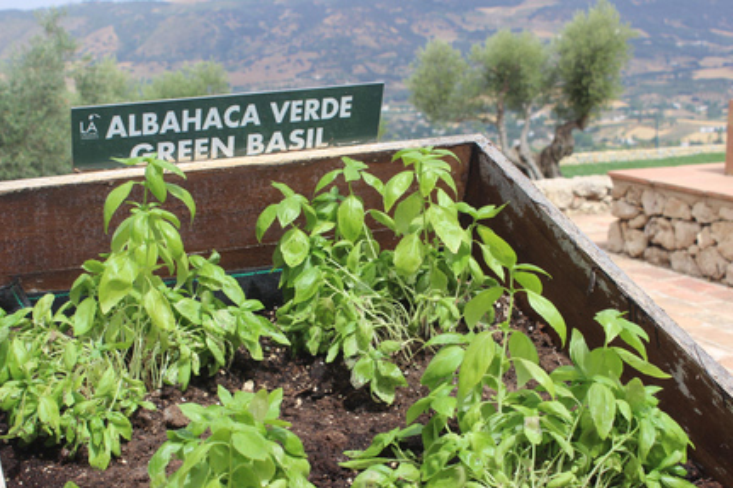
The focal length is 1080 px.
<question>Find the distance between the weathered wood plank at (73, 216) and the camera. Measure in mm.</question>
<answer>The distance from the camera to the weathered wood plank at (73, 216) is 1849 mm.</answer>
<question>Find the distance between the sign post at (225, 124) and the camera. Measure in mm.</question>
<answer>The distance from the camera to the sign post at (225, 124) is 1893 mm.</answer>
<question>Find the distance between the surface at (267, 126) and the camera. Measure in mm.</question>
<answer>The distance from the camera to the surface at (267, 126) is 1904 mm.</answer>
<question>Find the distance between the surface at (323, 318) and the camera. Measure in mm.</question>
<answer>The distance from the camera to the surface at (323, 318) is 1823 mm.</answer>
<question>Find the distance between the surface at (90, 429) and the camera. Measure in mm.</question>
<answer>The distance from the camera to the surface at (90, 429) is 1741 mm.</answer>
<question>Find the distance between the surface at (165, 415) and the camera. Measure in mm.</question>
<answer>The distance from the camera to the surface at (165, 415) is 1779 mm.</answer>
